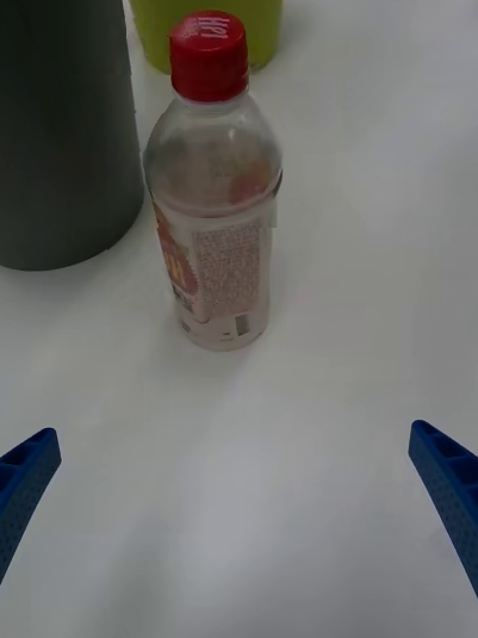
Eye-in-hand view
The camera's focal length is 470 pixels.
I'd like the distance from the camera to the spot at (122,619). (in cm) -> I'd estimate 25.9 centimeters.
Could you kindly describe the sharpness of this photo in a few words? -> Slightly soft, with little fine detail.
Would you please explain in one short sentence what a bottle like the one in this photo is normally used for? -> It is normally used for holding a drink.
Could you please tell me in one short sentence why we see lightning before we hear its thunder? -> We see lightning first because light travels much faster than sound.
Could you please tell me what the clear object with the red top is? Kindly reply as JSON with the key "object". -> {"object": "plastic bottle"}
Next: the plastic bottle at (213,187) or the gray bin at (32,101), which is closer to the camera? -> That would be the plastic bottle.
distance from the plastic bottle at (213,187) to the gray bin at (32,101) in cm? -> That's roughly 12.6 centimeters.
